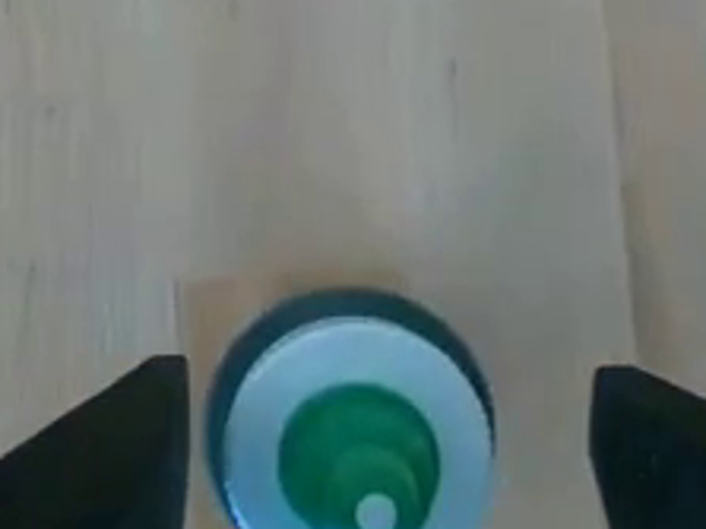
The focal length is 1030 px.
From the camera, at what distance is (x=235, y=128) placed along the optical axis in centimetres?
19.7

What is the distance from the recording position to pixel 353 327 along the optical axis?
0.343 feet

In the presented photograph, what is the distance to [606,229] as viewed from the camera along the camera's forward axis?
20.1cm

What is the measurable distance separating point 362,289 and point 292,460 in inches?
3.83

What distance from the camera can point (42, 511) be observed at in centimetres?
7.1

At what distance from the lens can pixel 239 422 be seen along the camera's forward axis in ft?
0.336

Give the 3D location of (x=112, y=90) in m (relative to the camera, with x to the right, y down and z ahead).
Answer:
(-0.047, -0.034, 0.196)

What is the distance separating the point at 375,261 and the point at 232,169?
0.033m

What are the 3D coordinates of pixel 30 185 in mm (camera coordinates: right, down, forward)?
(-62, -15, 194)

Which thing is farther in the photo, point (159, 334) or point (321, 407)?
point (159, 334)

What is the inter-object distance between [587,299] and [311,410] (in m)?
0.111

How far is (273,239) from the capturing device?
0.646 feet

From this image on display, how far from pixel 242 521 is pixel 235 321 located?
3.76 inches

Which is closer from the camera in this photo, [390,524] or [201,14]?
[390,524]

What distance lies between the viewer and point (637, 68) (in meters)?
0.202

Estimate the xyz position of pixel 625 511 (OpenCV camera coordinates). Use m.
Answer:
(0.026, 0.024, 0.100)

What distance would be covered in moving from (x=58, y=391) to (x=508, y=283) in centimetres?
8.8

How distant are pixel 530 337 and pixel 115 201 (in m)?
0.084

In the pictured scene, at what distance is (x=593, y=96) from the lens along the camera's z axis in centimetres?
20.1

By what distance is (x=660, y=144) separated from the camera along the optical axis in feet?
0.662

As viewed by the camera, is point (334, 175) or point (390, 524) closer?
point (390, 524)
